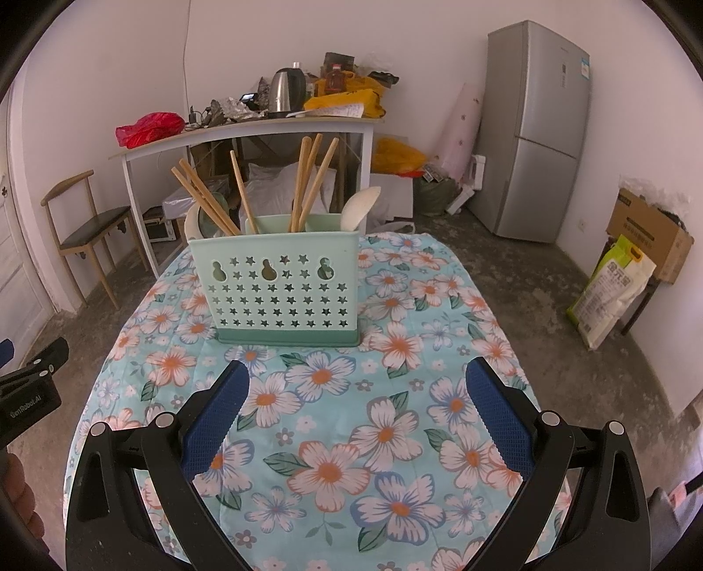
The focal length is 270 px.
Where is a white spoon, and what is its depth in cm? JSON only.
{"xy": [357, 207], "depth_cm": 23.4}
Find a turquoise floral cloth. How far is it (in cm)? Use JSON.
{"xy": [362, 457], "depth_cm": 20.3}
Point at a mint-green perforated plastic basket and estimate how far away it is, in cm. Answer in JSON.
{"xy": [274, 286], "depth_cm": 26.9}
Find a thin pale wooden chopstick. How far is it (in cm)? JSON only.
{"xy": [311, 195], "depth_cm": 21.9}
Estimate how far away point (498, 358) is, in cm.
30.8
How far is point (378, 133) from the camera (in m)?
1.814
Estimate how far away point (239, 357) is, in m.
0.281
